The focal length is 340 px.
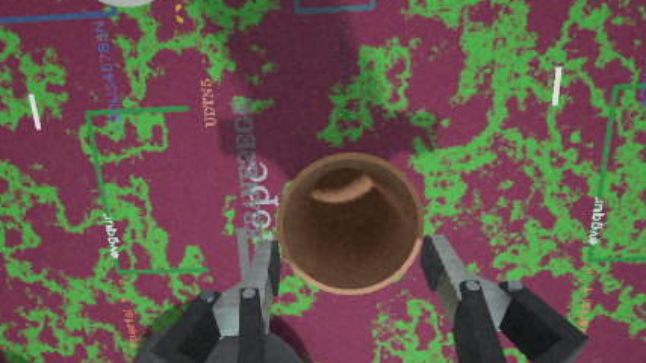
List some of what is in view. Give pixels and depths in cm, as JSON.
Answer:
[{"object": "cup", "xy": [350, 224], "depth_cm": 24.1}]

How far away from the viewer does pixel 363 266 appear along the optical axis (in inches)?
7.52

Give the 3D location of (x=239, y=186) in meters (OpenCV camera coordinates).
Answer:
(-0.062, 0.006, 0.242)

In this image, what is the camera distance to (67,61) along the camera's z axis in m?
0.232

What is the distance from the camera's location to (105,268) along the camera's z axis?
9.92 inches

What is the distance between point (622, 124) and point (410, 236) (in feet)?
0.582

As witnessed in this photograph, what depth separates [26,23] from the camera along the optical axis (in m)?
0.230

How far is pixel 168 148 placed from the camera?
0.785 ft

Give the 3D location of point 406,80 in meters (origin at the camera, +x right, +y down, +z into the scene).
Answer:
(0.054, -0.065, 0.232)

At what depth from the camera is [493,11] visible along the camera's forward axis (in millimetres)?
226

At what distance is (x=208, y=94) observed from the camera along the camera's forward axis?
0.769ft

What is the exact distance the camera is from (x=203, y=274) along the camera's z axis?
25.2 centimetres

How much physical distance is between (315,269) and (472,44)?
0.576 feet
